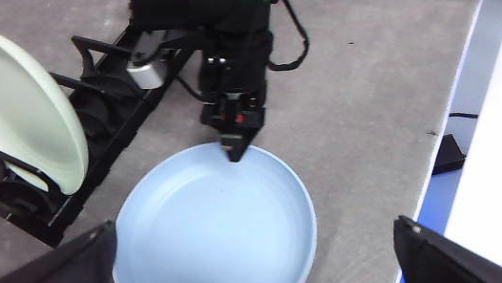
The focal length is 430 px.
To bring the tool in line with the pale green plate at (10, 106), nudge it left.
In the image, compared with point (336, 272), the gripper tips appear higher.
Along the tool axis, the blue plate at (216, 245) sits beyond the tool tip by 10.1 in.
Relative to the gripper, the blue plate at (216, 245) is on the left.
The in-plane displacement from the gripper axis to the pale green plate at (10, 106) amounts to 10.5 in left and 2.2 in down.
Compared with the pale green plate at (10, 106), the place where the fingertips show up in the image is lower.
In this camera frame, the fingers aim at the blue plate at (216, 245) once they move down.
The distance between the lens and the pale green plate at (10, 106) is 18.6 in.
